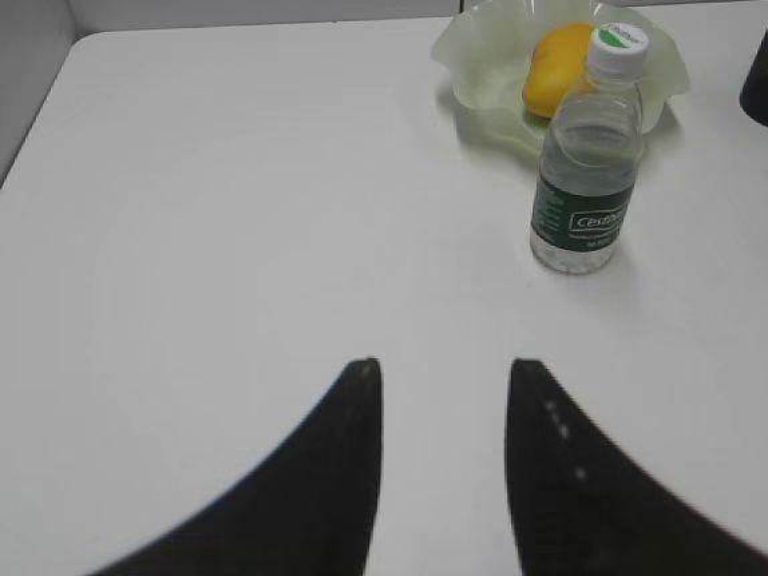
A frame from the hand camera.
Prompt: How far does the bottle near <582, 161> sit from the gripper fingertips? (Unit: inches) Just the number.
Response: 11.7

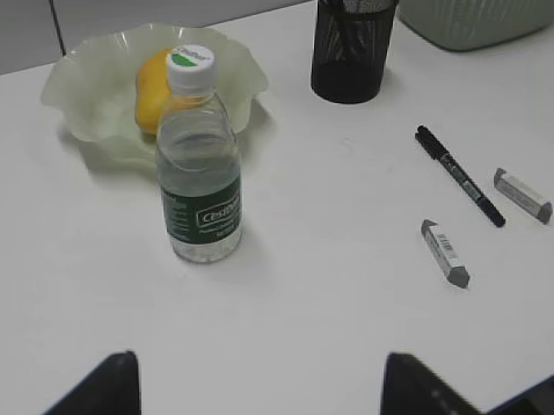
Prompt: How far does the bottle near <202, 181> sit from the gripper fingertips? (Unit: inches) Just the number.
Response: 11.5

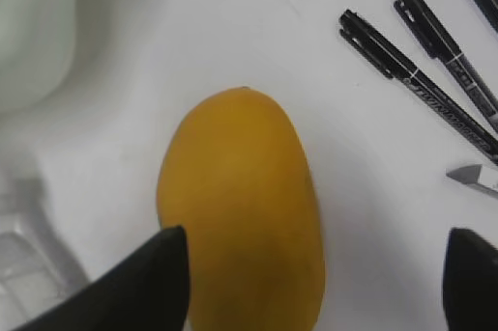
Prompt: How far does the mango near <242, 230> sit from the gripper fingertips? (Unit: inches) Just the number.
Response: 2.6

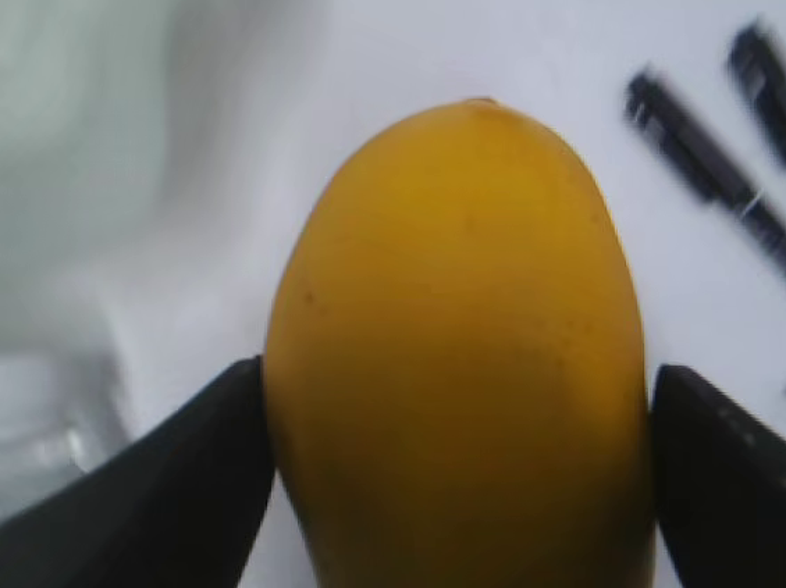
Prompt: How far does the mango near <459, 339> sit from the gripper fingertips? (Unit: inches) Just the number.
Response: 1.5

